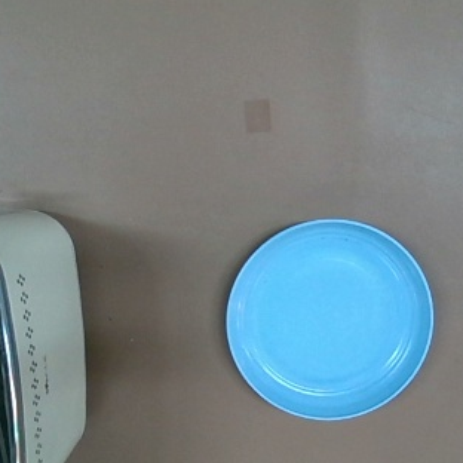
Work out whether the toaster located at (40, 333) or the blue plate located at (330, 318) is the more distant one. Of the toaster located at (40, 333) and the blue plate located at (330, 318), the one farther from the camera is the blue plate.
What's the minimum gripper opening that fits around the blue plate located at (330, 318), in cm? The estimated width of the blue plate located at (330, 318) is 20.1 cm.
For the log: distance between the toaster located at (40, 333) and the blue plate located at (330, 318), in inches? Taking depth into account, the toaster located at (40, 333) and the blue plate located at (330, 318) are 10.6 in apart.
